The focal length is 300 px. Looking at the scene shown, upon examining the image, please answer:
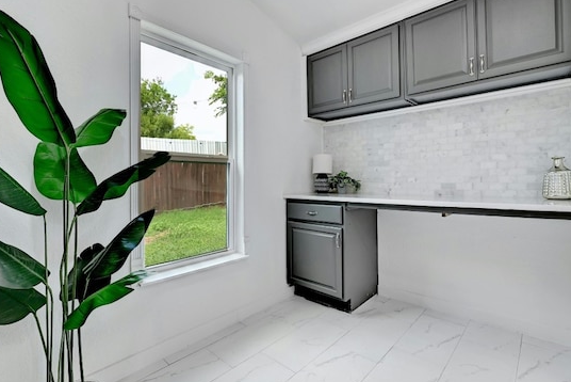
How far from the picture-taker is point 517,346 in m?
2.11

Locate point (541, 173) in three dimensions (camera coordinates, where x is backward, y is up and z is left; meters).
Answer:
(-2.23, 0.13, -1.86)

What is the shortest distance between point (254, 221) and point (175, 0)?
1.76 m

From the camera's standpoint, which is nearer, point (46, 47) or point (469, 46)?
point (46, 47)

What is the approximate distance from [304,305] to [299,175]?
50.1 inches

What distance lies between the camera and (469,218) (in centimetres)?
252

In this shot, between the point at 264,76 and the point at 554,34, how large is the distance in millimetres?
2017

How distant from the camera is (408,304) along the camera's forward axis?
280 centimetres

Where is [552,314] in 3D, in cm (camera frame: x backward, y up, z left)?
(-219, -87, -189)

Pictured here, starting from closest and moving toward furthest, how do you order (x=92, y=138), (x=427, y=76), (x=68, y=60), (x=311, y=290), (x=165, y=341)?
(x=92, y=138), (x=68, y=60), (x=165, y=341), (x=427, y=76), (x=311, y=290)

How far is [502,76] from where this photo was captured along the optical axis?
2073 mm

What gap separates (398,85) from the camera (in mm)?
2519

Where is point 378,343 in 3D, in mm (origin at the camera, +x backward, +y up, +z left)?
(-2130, -1070, -654)

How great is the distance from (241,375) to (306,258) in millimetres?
1224

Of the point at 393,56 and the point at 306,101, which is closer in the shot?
the point at 393,56

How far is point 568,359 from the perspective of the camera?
196cm

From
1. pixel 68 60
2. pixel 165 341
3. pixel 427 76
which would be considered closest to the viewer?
pixel 68 60

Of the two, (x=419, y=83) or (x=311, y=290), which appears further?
(x=311, y=290)

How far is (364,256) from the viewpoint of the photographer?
285 centimetres

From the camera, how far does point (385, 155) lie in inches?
117

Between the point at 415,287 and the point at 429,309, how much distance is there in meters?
0.21

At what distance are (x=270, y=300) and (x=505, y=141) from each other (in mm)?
2336

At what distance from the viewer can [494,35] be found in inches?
82.1
